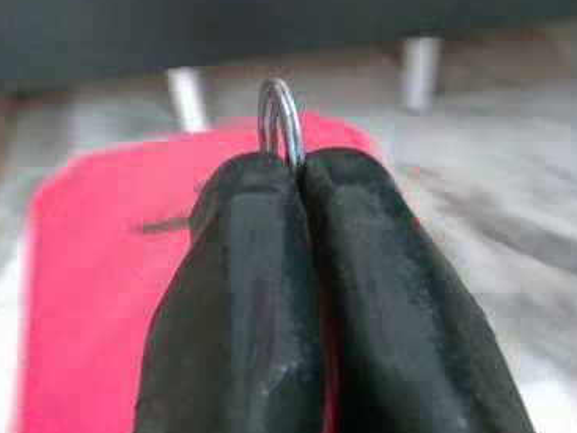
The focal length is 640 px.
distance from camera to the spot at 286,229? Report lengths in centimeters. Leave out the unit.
6.7
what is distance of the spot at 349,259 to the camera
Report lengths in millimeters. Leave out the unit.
65
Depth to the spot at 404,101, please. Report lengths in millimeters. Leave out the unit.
1129
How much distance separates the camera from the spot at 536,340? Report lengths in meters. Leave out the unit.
0.838
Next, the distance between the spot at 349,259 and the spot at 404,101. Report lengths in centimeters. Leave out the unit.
110.2
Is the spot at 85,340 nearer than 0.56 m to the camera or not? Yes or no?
yes
